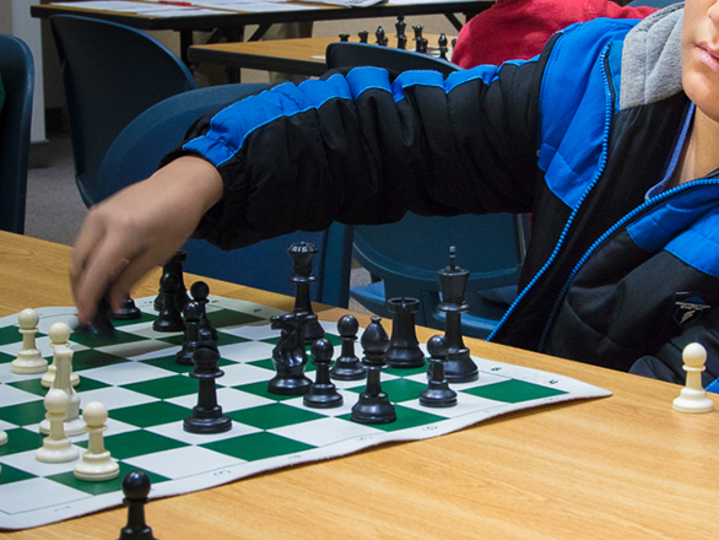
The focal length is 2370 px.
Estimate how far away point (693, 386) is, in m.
1.70
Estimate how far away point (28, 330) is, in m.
1.74
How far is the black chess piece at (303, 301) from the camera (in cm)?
185.0
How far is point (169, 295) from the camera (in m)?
1.89
